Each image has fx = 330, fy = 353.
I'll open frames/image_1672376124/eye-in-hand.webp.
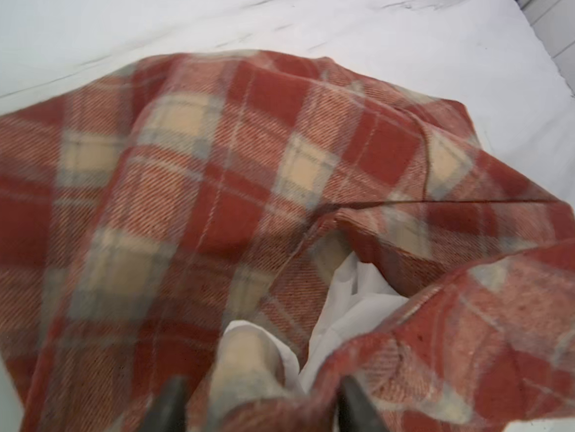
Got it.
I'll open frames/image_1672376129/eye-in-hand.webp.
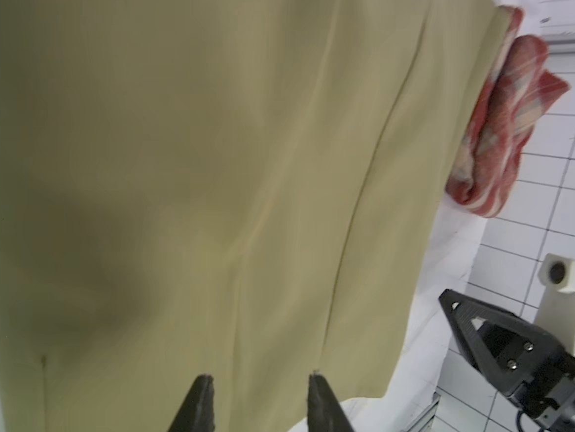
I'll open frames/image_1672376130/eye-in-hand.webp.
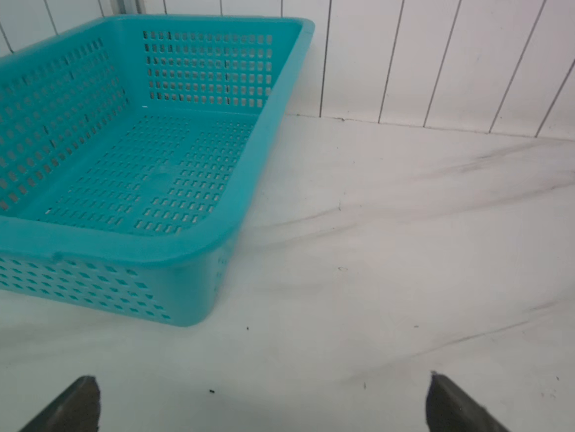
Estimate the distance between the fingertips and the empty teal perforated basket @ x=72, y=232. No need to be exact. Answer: Roughly 8 cm
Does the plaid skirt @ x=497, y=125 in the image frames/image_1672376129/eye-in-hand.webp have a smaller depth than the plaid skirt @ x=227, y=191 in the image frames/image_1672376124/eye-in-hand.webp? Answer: No
